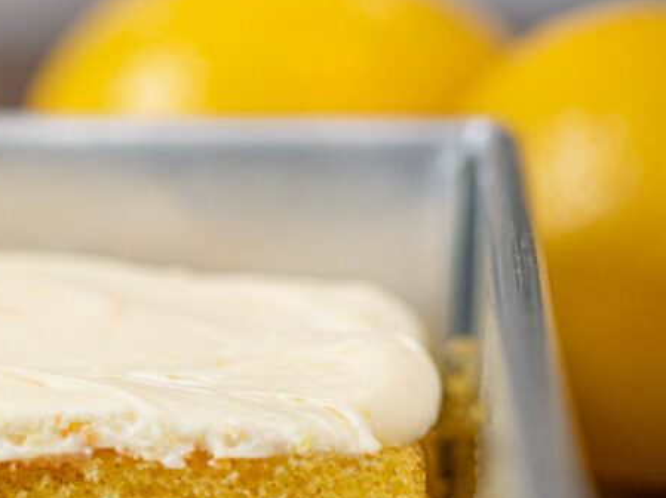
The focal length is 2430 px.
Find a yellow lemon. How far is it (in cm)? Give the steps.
Pixel: (266, 40)
Edge pixels: (51, 55), (496, 31)
Apparent size = √((496 − 51)² + (55 − 31)²) = 446 px
Real size ≈ 6.8 cm
Distance from the camera = focal length × real size / apparent size = 2430 × 6.8 / 446 = 37.0 cm
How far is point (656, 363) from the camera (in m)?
0.32
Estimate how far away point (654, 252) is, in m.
0.32
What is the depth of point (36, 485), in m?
0.26
